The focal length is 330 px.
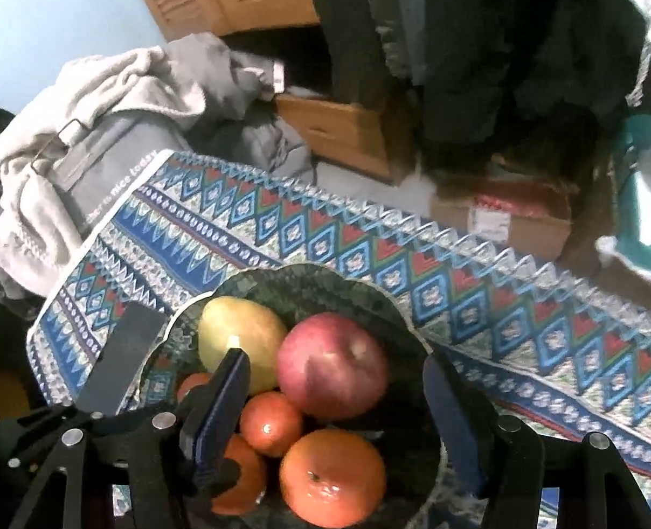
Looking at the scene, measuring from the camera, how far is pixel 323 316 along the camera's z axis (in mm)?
212

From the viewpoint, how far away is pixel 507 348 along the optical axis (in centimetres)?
20.7

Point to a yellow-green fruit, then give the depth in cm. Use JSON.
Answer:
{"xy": [235, 334], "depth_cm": 22.8}

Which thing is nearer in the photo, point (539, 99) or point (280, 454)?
point (280, 454)

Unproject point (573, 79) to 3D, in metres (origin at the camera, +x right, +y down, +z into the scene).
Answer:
(0.320, -0.245, 0.292)

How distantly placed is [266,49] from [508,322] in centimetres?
89.0

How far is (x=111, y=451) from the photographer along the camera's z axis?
0.064m

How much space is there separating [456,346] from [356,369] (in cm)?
8.8

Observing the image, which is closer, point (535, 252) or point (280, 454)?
point (280, 454)

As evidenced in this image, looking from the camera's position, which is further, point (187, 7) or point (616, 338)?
point (187, 7)

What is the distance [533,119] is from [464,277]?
328 millimetres

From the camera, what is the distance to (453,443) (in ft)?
0.256

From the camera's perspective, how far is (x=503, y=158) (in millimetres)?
616

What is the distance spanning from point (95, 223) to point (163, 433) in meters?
0.501

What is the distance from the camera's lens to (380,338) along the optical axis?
219 millimetres

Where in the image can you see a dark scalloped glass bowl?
(305, 269)

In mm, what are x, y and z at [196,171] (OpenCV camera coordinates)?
(-170, -123, 403)

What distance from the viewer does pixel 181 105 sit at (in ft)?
1.664

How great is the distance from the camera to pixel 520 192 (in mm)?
564

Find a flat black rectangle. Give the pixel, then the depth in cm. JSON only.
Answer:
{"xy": [124, 361], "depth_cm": 29.9}

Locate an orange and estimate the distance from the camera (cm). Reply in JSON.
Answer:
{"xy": [332, 474], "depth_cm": 16.0}
